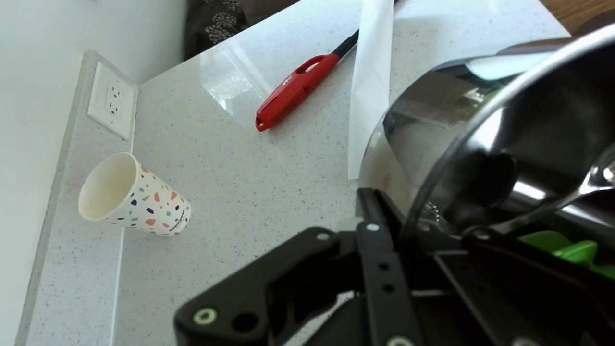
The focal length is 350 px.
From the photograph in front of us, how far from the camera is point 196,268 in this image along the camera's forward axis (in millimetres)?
460

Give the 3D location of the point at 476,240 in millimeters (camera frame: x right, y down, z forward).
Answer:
(55, 22, 116)

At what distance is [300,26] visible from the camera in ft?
1.948

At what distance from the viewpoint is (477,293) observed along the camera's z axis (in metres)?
0.086

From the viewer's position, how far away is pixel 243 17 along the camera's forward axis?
117.0cm

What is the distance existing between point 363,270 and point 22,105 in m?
0.584

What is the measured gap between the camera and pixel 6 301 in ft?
1.271

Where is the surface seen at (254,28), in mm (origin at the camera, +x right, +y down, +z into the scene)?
(-101, -270, 648)

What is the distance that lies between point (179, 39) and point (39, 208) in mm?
708

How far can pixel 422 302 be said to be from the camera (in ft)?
0.301

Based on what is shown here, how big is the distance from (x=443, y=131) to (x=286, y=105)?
0.382 metres

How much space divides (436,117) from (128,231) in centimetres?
53.4

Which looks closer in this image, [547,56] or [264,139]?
[547,56]

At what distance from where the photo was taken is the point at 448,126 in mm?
125

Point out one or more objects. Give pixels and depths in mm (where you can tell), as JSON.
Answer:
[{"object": "patterned paper cup", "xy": [158, 202], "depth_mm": 443}, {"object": "pot", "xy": [427, 110]}, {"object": "red lighter", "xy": [297, 91], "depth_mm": 490}, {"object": "shiny silvery utensil", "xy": [572, 194]}, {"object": "white paper strip", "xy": [372, 81], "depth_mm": 423}]

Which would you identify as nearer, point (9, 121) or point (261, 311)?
point (261, 311)

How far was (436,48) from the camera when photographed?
454 millimetres

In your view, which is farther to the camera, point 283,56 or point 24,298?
point 283,56
